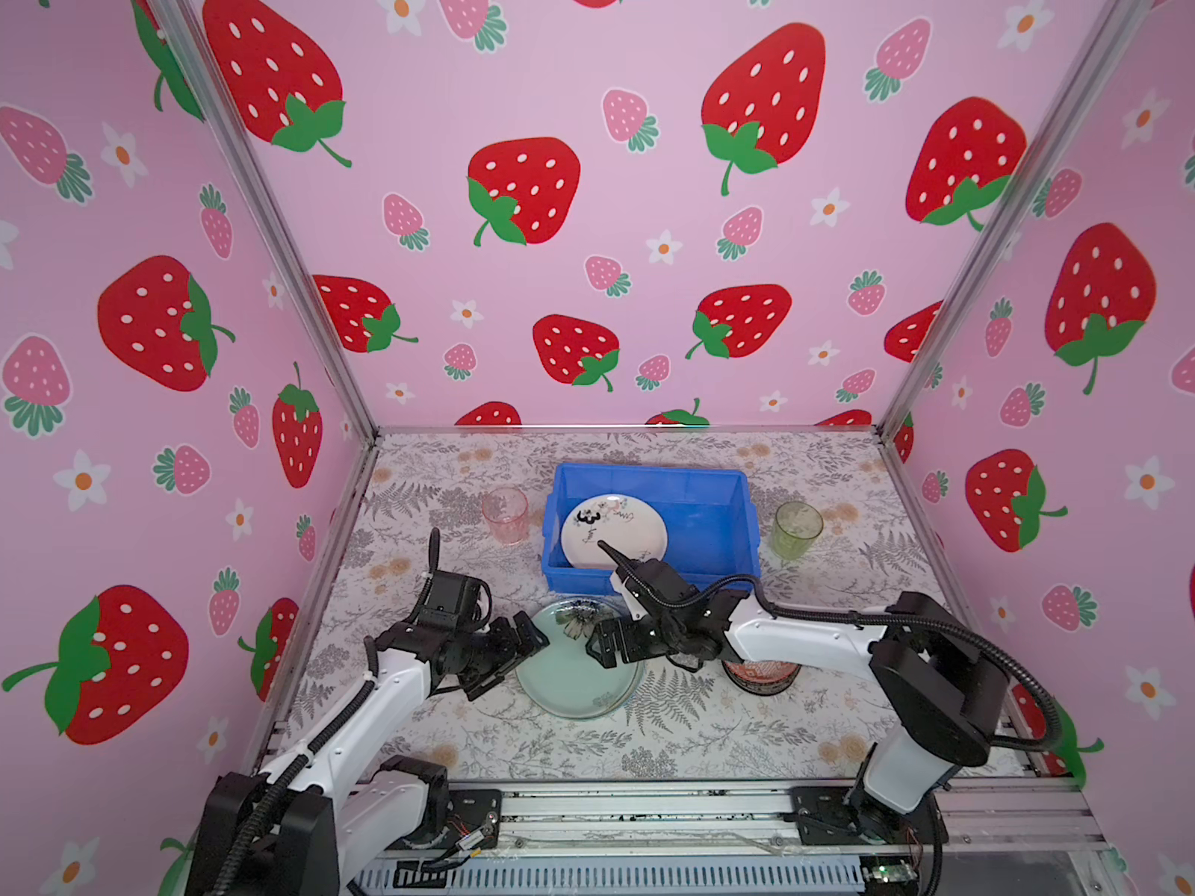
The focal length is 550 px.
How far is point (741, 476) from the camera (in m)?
1.033
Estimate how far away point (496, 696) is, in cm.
86.9
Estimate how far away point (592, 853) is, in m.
0.737
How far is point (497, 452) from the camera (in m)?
1.208
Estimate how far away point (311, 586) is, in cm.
104.4
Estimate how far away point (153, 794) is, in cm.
41.4
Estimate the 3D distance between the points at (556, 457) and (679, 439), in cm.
28.1
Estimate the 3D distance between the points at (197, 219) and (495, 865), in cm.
97.0
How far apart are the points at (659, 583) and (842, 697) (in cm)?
41.2
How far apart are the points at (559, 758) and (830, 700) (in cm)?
43.3
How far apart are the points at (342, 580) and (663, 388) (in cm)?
75.2
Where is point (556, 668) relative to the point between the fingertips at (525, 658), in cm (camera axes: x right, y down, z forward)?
4.7, 2.1, 1.3
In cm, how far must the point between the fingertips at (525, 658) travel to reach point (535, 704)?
7.2
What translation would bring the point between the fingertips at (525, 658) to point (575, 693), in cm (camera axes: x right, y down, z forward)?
7.9, 5.2, -0.8
